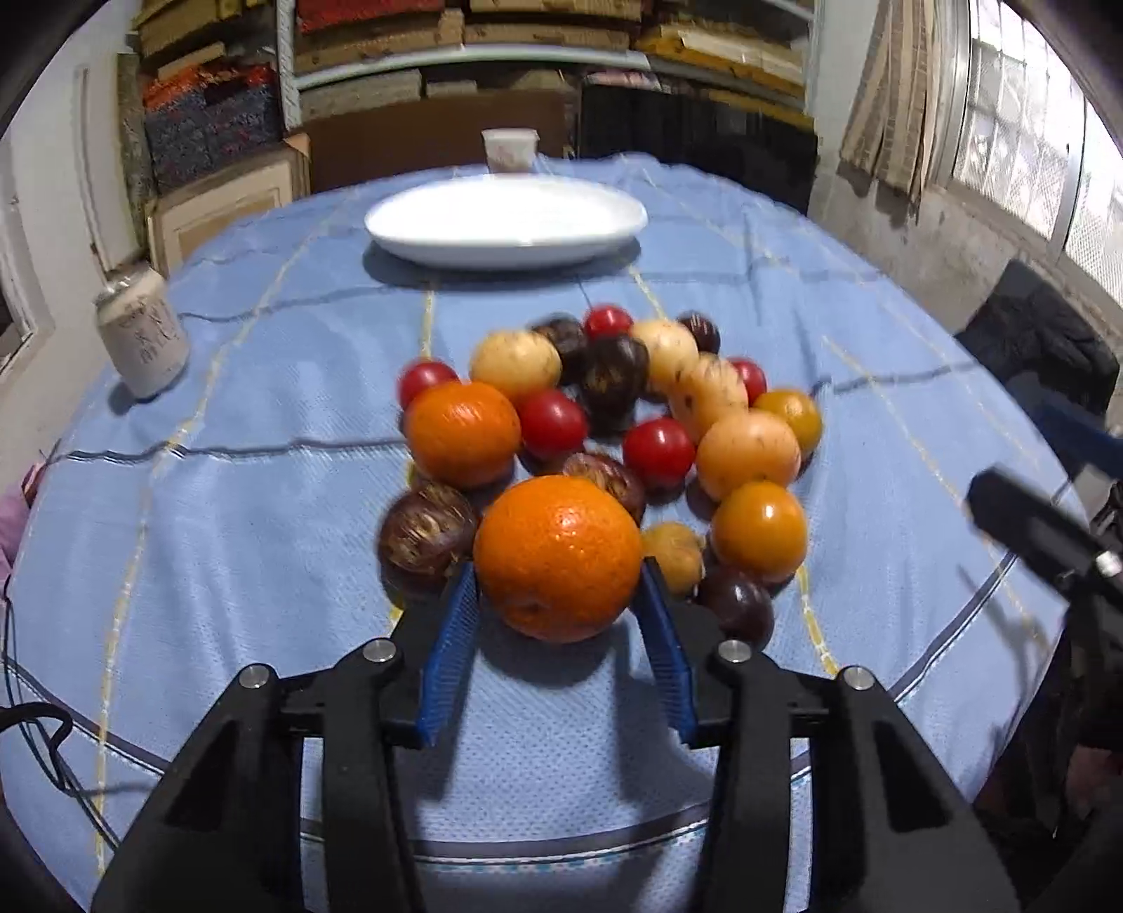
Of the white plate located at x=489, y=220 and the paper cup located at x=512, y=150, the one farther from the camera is the paper cup.
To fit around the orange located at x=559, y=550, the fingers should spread 4.3 centimetres.
